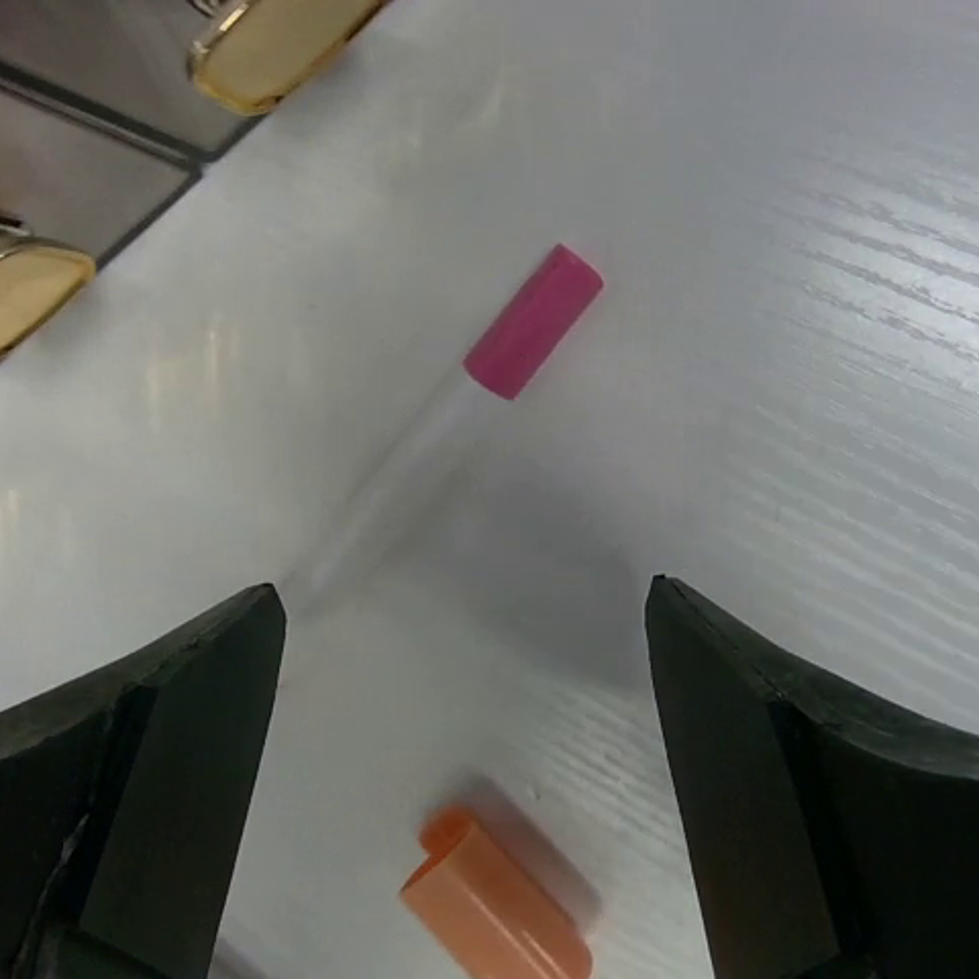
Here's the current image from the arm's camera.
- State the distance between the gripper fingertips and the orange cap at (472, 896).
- Approx. 2.7 inches
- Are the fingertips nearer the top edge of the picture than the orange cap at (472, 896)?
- Yes
